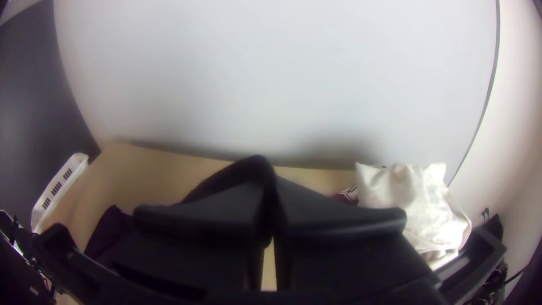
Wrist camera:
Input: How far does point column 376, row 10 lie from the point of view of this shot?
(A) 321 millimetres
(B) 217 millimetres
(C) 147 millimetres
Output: (A) 321 millimetres
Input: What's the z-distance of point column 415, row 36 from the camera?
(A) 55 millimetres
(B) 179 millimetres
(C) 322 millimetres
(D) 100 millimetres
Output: (C) 322 millimetres
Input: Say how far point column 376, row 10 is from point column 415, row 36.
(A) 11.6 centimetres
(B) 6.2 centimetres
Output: (A) 11.6 centimetres
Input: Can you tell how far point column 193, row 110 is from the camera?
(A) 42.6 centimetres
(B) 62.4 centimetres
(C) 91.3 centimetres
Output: (B) 62.4 centimetres
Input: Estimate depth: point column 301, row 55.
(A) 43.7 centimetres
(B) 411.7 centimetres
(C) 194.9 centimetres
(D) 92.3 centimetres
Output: (A) 43.7 centimetres
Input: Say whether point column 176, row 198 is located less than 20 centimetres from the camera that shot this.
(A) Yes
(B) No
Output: (B) No
